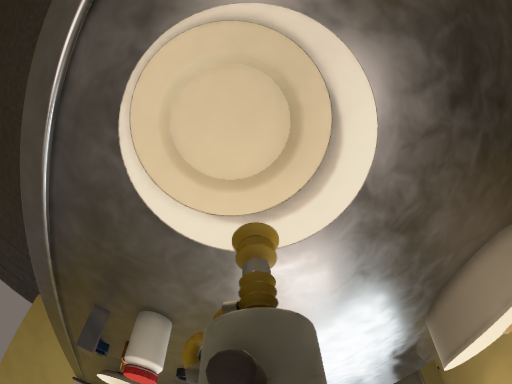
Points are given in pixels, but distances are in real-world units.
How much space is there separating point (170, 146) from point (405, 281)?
510mm

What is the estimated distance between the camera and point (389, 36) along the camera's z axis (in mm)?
207

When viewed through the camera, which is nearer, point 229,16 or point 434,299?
point 229,16

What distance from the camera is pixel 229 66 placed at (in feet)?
0.71

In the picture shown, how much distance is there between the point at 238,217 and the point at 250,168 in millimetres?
68

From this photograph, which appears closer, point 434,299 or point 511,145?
point 511,145

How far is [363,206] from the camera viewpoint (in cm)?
31.6

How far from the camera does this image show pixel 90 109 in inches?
9.30

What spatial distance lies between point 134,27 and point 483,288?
2.605 ft

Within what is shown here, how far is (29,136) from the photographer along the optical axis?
22.5 cm

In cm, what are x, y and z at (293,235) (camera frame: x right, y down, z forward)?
(5.0, 5.8, 30.9)

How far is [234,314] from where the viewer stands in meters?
0.06

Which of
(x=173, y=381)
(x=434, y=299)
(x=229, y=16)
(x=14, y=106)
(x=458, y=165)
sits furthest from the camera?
(x=14, y=106)

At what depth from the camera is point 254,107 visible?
23.9 cm

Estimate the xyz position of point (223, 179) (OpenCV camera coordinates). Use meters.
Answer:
(-0.038, -0.015, 0.278)

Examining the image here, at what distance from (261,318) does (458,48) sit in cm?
39.6

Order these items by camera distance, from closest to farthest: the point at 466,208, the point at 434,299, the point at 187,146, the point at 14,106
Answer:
the point at 187,146, the point at 466,208, the point at 434,299, the point at 14,106

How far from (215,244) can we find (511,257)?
26.20 inches

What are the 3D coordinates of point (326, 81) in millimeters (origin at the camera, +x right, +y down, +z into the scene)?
(74, -115, 221)

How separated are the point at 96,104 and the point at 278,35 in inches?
8.97

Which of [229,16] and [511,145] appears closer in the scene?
[229,16]

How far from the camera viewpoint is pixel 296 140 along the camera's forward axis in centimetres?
25.1

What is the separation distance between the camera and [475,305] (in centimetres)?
33.4
